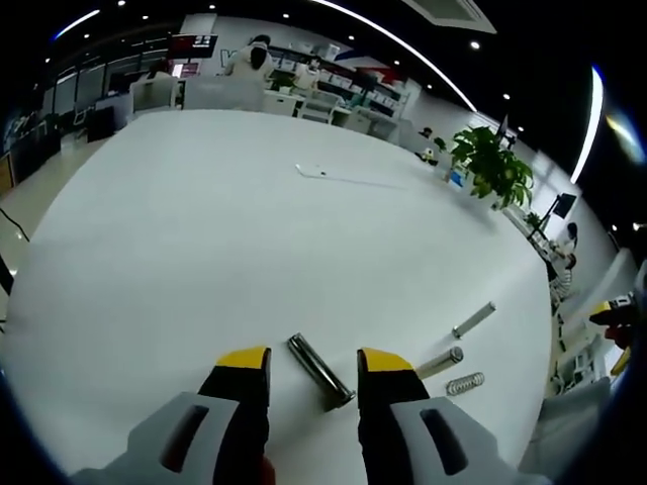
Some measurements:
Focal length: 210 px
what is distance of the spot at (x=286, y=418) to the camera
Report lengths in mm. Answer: Close to 103mm.
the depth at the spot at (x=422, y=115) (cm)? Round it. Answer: 515cm or so.
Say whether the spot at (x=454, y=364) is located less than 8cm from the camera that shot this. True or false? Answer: false
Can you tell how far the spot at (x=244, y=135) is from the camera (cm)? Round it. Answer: Somewhere near 44cm.
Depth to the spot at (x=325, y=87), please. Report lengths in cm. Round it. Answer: About 407cm.
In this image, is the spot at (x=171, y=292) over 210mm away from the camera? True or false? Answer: false
